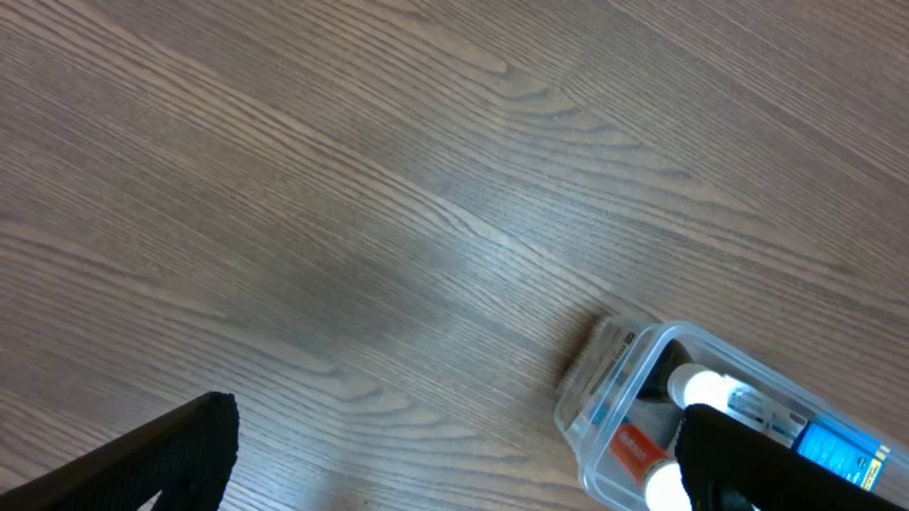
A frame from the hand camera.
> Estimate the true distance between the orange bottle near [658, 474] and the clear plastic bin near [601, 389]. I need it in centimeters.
8.2
